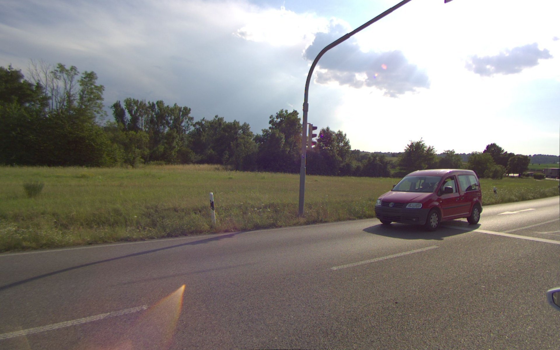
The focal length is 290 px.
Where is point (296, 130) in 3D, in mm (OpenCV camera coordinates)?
(2868, -9243, 58889)

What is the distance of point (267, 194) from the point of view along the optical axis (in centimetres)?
1241

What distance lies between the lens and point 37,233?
6167 millimetres

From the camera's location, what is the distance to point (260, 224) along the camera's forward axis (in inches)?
349

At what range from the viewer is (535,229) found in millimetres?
8660

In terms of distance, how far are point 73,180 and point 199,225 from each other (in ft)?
28.1

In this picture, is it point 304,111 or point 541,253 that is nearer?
point 541,253

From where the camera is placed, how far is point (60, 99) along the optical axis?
120 ft

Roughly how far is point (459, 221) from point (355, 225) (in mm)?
3886

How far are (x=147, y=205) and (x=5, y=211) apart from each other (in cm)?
322

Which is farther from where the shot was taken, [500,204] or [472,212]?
[500,204]

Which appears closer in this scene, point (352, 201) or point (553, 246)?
point (553, 246)

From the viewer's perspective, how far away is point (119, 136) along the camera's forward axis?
4239cm

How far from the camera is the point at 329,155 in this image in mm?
60530

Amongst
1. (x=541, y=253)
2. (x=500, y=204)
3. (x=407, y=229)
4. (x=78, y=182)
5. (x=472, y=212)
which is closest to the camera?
(x=541, y=253)

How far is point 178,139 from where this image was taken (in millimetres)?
59030

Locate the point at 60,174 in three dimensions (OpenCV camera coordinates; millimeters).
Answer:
(-11282, -113, 14592)

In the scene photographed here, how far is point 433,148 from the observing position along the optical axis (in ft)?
233

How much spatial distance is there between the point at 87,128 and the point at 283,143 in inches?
1390

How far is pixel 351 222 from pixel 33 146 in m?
44.6

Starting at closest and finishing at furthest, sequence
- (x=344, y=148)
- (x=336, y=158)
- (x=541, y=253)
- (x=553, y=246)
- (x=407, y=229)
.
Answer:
(x=541, y=253) → (x=553, y=246) → (x=407, y=229) → (x=336, y=158) → (x=344, y=148)

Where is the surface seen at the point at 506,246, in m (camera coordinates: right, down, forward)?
(4.91, 1.46, 6.28)

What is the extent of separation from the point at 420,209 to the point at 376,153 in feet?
192
